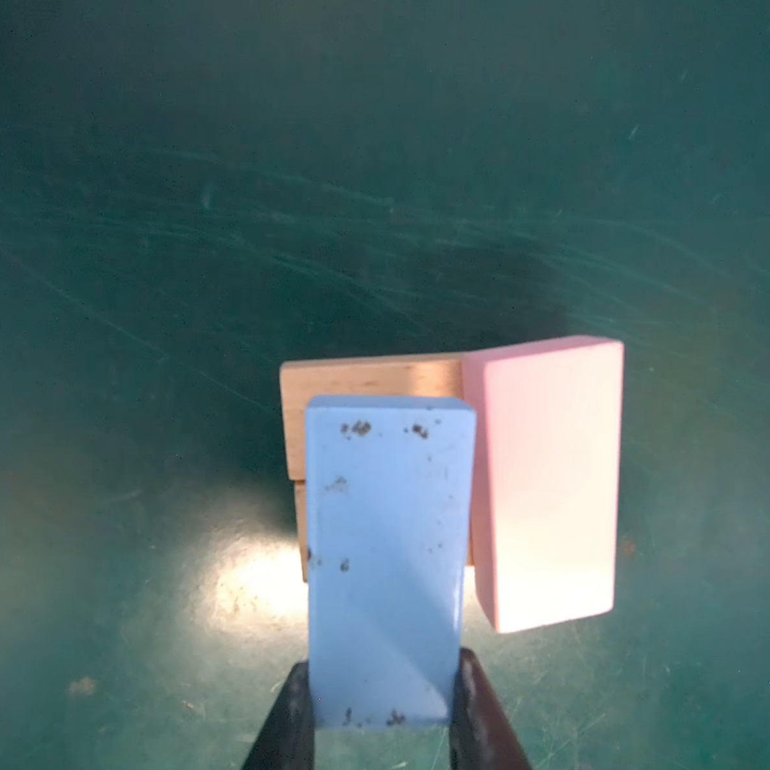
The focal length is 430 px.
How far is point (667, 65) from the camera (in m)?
0.101
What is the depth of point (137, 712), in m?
0.128
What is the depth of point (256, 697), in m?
0.131
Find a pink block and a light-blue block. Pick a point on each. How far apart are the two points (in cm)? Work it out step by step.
Pink block: pixel (545, 391), depth ≈ 8.8 cm
Light-blue block: pixel (390, 449), depth ≈ 7.5 cm
Gap in the image plane ≈ 3.3 cm
Depth gap = 8.8 - 7.5 = 1.3 cm
Straight-line distance = √(gap in the image plane² + depth gap²) = √(3.3² + 1.3²) = 3.5 cm
